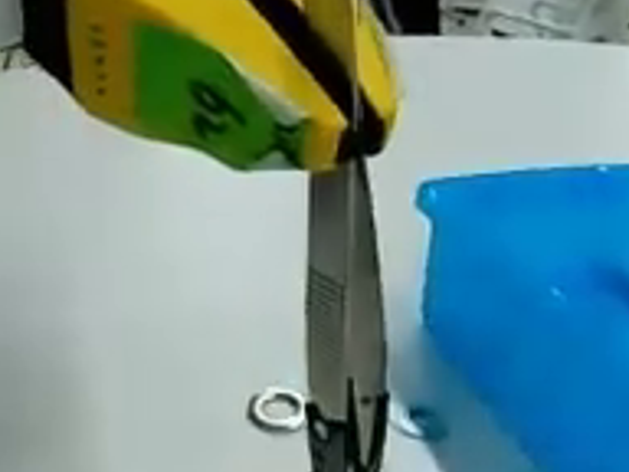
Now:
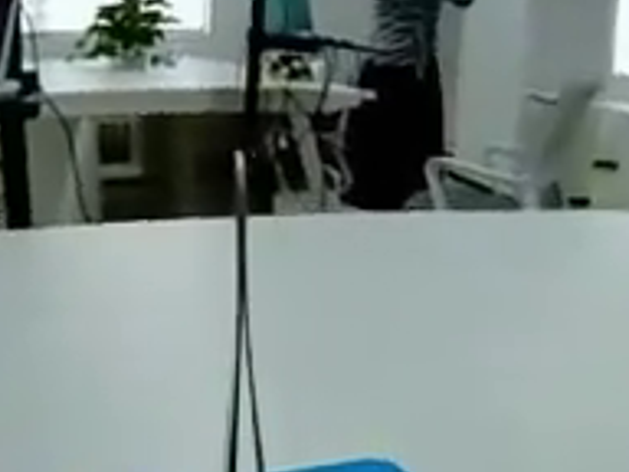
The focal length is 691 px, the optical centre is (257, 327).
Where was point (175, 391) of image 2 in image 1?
[402, 155]
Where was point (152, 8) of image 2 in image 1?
out of view
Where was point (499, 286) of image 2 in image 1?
[618, 98]
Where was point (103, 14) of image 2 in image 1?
out of view
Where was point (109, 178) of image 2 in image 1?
hidden
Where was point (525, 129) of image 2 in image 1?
out of view
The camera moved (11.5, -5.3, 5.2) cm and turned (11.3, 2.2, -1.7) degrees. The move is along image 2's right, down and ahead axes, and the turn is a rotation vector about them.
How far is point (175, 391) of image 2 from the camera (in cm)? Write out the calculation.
Same point in image 1: (402, 155)
Lens distortion: too large to triangulate
Estimated depth ≈ 35.7 cm
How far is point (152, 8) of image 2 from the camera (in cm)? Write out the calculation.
Same point in image 1: out of view, so can't triangulate
Estimated depth ≈ 283.0 cm
